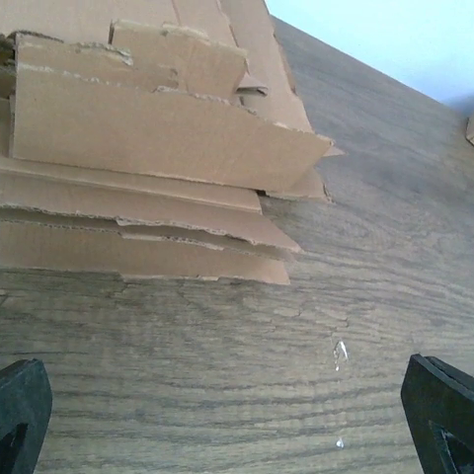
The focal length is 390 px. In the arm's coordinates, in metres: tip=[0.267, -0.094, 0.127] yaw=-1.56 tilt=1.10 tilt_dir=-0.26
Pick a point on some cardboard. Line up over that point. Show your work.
Cardboard: pixel (24, 246)
Going straight down, the gripper lands at: (111, 439)
Gap right in the image: about -0.061 m
Gap up in the image: about 0.081 m
Image right, in the arm's axes = (cos(yaw), sin(yaw)) = (cos(-1.56), sin(-1.56)) = (0.011, -1.000)
Image up, in the arm's axes = (-sin(yaw), cos(yaw)) = (1.000, 0.011)
Move = gap right * image right + gap up * image up = -0.061 * (0.011, -1.000) + 0.081 * (1.000, 0.011) = (0.080, 0.062) m
Target = tip + move = (0.267, -0.094) + (0.080, 0.062) = (0.347, -0.032) m
Length of the move = sqrt(0.080^2 + 0.062^2) = 0.101 m
Lined up before the move (within 0.02 m)? 0.101 >= 0.02, so no
